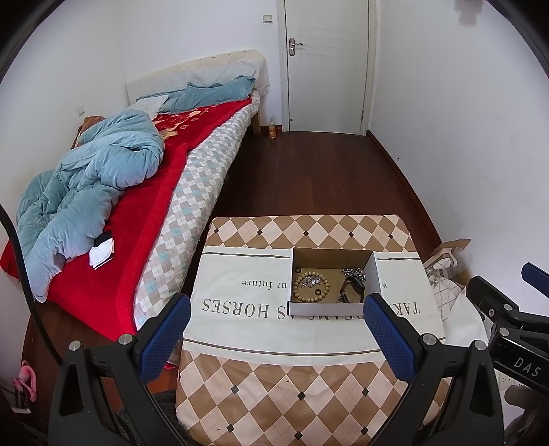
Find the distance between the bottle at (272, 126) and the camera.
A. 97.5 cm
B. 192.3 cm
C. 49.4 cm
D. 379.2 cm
B.
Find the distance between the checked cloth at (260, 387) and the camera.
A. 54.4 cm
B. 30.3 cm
B.
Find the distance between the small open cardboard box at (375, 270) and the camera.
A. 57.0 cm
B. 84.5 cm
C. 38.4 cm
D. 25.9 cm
C.
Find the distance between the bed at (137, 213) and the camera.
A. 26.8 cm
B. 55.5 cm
B.
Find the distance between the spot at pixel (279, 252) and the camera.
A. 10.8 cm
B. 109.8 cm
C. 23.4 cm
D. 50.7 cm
D.
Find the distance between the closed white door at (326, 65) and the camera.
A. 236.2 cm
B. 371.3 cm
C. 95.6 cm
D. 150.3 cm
D.
